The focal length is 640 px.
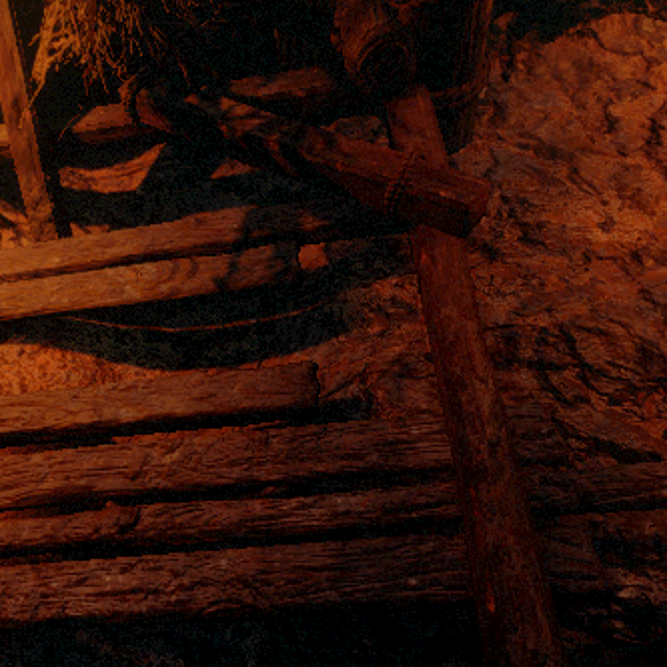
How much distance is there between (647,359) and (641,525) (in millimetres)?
798

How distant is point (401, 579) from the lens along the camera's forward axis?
2101mm

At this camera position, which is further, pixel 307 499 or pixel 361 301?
pixel 361 301

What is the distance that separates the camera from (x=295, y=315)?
3384 millimetres

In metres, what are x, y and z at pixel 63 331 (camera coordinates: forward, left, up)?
(3.19, 1.41, 0.01)

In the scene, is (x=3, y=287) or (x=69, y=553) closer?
(x=69, y=553)

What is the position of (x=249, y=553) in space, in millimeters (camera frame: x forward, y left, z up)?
(2173, 299, -787)

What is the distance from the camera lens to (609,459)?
2.66m

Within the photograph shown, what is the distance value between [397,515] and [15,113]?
108 inches

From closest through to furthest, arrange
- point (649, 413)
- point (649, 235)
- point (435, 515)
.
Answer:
point (435, 515), point (649, 413), point (649, 235)

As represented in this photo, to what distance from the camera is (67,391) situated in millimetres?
2652

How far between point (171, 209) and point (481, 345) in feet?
7.75

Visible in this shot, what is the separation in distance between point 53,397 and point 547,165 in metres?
2.85

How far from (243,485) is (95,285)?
4.43ft

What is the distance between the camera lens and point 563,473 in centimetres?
234

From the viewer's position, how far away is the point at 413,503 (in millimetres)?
2285

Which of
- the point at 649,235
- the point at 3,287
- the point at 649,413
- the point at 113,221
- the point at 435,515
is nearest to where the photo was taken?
the point at 435,515

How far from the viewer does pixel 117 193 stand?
407 cm

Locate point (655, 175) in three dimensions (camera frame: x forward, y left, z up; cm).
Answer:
(369, -158, 75)

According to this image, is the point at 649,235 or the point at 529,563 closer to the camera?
the point at 529,563

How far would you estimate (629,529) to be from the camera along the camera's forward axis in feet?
8.12

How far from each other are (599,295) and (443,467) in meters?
1.33

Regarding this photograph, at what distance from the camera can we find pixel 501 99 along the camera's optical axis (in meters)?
4.17
